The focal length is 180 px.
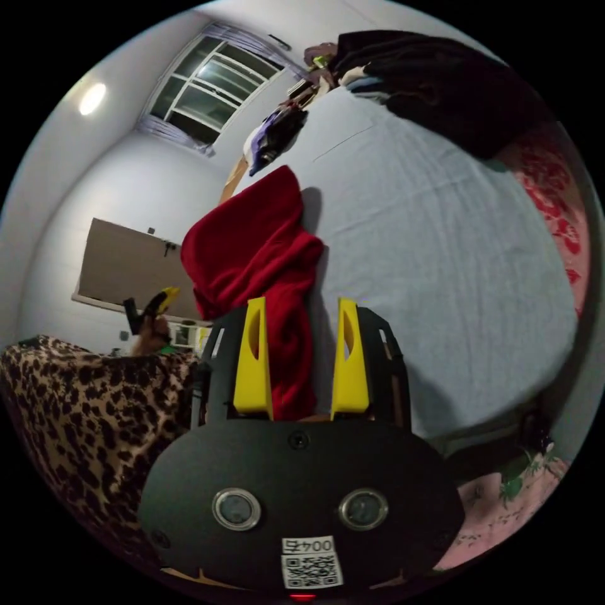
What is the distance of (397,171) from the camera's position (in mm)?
204

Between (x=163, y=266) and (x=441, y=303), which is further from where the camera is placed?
(x=163, y=266)

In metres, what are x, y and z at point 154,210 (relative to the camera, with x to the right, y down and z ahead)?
(-2.078, -1.380, 1.780)

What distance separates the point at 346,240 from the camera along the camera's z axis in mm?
250

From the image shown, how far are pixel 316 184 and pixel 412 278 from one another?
284 millimetres

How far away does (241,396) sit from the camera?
2.45 inches

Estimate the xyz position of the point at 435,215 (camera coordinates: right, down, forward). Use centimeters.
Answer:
(16.8, -11.4, 16.3)

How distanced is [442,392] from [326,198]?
347 mm

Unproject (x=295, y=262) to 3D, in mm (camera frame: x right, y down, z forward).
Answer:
(-7, -72, 276)

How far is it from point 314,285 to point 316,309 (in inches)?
1.53

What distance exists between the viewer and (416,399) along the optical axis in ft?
0.482

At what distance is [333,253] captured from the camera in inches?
10.32

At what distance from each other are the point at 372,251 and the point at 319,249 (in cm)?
9.0

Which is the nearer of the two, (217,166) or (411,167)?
(411,167)

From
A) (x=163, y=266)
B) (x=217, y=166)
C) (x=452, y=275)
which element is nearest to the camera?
(x=452, y=275)

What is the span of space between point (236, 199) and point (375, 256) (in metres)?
0.270

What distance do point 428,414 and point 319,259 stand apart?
25.9cm

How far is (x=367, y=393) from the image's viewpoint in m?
0.064

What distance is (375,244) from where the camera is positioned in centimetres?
21.7

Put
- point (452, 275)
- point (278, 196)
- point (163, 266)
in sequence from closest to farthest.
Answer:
1. point (452, 275)
2. point (278, 196)
3. point (163, 266)

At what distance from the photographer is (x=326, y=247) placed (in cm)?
27.4

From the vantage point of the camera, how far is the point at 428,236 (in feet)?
0.552

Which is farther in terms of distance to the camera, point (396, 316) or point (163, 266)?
point (163, 266)
